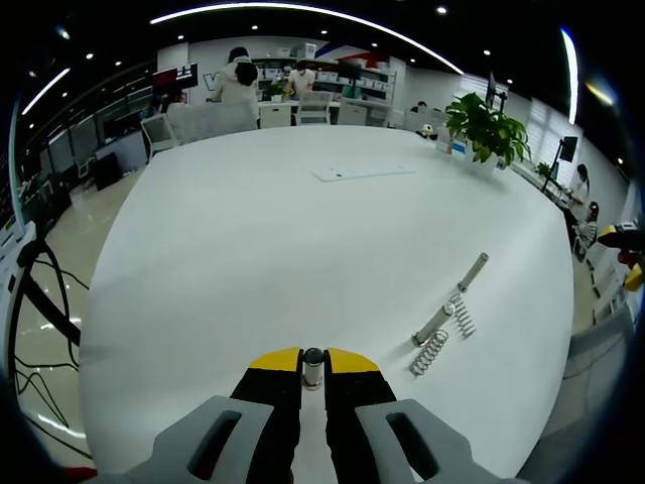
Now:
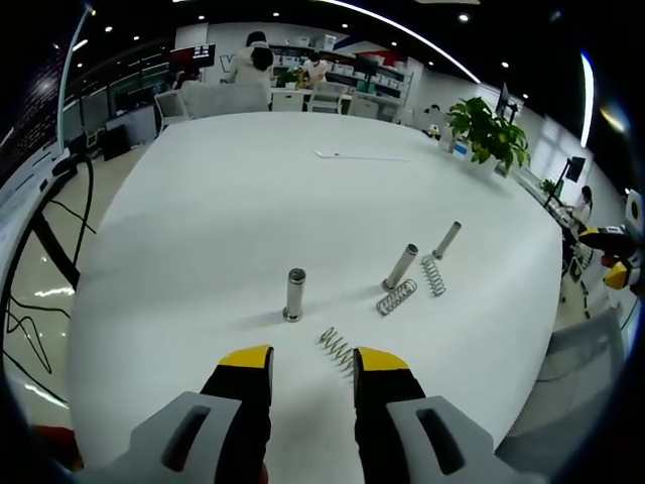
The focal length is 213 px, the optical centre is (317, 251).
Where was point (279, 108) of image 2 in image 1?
[268, 124]
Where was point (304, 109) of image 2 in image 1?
[293, 122]
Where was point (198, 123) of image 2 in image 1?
[186, 150]
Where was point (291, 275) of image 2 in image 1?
[324, 378]
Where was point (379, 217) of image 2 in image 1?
[397, 251]
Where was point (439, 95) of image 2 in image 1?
[424, 91]
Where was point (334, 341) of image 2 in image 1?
hidden
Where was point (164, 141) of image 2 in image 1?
[152, 175]
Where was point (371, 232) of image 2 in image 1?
[392, 273]
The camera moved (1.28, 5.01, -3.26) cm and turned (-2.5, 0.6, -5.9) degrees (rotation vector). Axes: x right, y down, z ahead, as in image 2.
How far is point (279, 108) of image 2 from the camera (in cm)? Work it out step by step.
Match in image 1: (268, 124)
Lens distortion: too large to triangulate
Depth by eye ≈ 228.5 cm
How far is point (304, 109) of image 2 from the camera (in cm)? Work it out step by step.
Match in image 1: (293, 122)
Lens distortion: too large to triangulate
Depth by eye ≈ 245.3 cm
